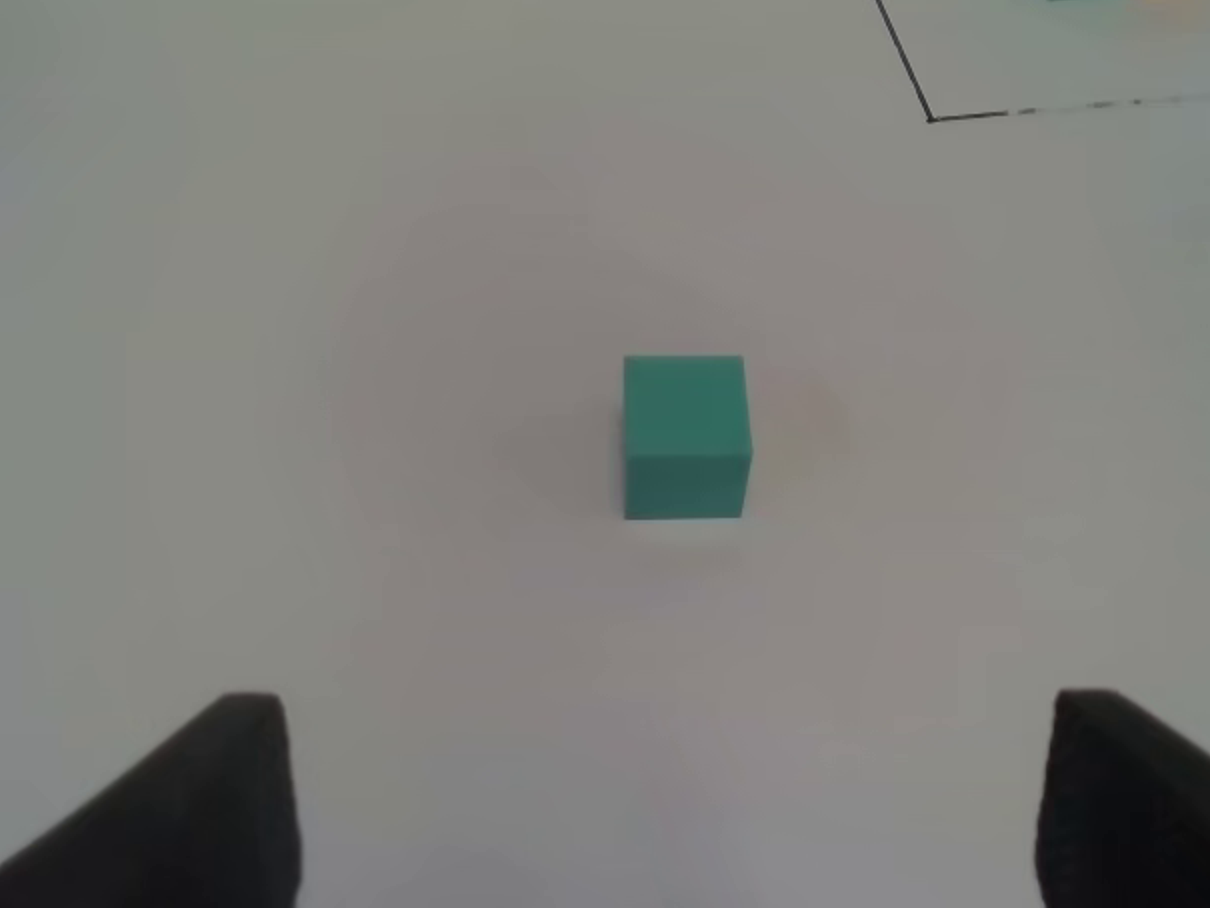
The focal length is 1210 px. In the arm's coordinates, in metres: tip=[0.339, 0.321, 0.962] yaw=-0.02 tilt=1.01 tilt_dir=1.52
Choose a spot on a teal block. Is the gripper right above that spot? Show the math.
Teal block: at (685, 433)
Going straight down, the gripper lands: below the image
Offset right in the image: about 0.019 m
Offset up in the image: about 0.159 m
Image right, in the arm's axes = (cos(yaw), sin(yaw)) = (cos(-0.02), sin(-0.02)) = (1.000, -0.020)
Image up, in the arm's axes = (-sin(yaw), cos(yaw)) = (0.020, 1.000)
Move = offset right * image right + offset up * image up = 0.019 * (1.000, -0.020) + 0.159 * (0.020, 1.000) = (0.022, 0.159) m
Goal = tip + move = (0.339, 0.321) + (0.022, 0.159) = (0.361, 0.480) m
Length of the move = sqrt(0.022^2 + 0.159^2) = 0.161 m
Lined up (within 0.02 m)? 0.161 >= 0.02, so no
